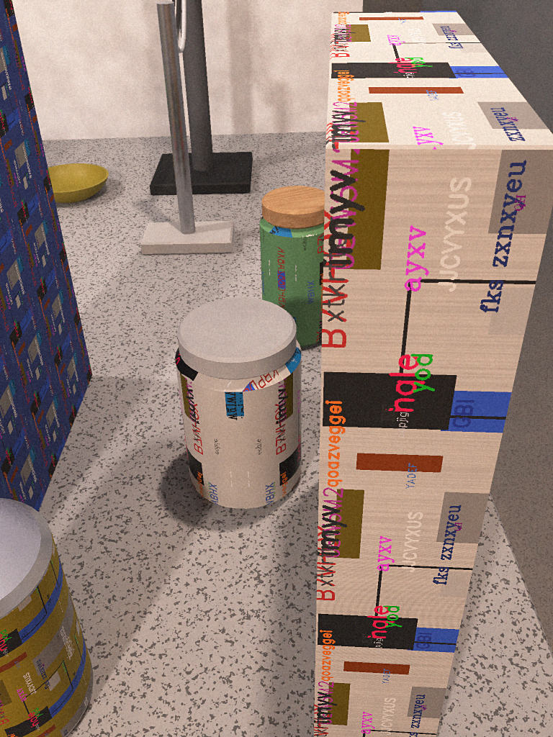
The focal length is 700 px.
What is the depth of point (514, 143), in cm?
16.4
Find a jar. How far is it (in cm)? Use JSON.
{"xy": [240, 401], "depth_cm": 40.1}
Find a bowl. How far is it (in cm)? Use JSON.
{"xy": [76, 181], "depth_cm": 93.0}
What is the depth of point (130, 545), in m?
0.44
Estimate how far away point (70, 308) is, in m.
0.53
